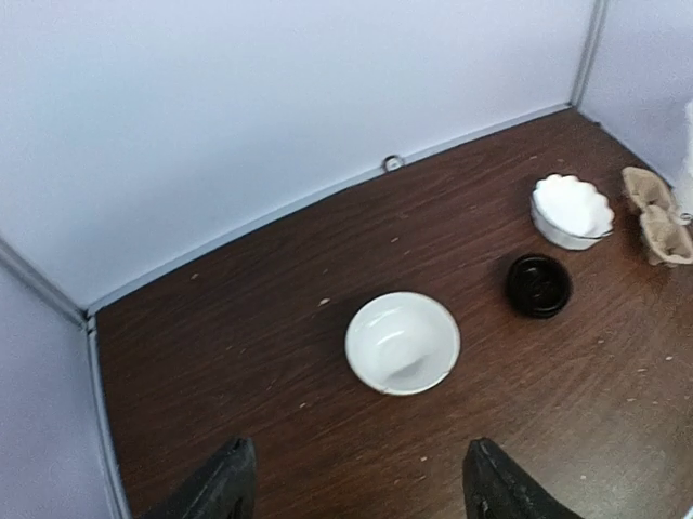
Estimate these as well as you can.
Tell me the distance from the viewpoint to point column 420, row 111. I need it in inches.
23.5 in.
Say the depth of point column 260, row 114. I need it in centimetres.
46.8 cm.
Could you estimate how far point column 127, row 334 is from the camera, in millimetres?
477 mm.
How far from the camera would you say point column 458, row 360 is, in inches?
16.6 in.
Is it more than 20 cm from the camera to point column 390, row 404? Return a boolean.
True
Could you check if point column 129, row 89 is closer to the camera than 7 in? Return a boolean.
False
